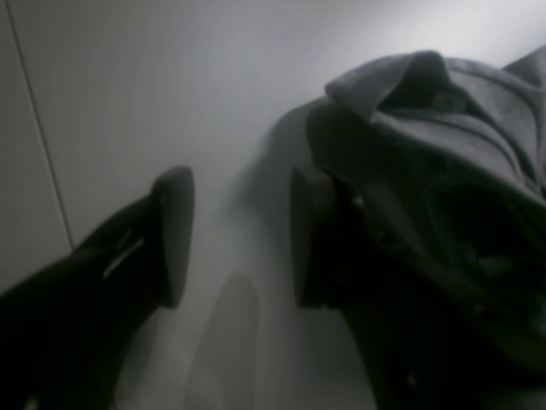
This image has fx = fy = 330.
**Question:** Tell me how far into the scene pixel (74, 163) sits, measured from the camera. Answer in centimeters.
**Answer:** 12.7 cm, roughly.

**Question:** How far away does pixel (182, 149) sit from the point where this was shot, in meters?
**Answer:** 0.141 m or so.

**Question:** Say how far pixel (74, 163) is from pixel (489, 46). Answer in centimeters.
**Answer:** I get 24.8 cm.

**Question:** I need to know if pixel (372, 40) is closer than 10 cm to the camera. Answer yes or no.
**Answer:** no

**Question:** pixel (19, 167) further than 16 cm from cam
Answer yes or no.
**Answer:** no

